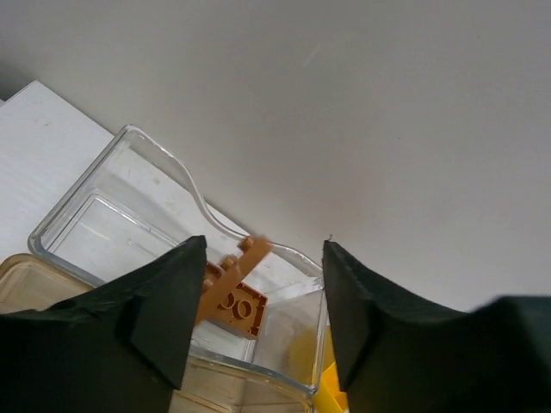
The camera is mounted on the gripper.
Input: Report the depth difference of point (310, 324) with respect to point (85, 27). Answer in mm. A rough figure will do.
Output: 39 millimeters
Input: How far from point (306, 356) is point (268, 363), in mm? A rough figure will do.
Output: 34 millimeters
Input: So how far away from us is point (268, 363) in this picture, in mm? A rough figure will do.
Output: 226 millimeters
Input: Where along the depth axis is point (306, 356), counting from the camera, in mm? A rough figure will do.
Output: 206 millimeters
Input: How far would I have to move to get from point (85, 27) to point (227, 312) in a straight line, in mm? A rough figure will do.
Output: 190 millimeters
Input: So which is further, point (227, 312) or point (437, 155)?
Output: Point (227, 312)
